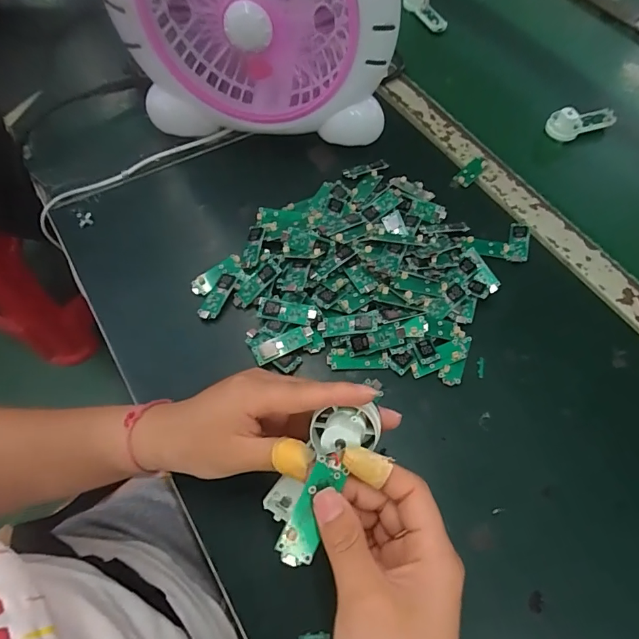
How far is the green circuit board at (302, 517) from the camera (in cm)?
21.6
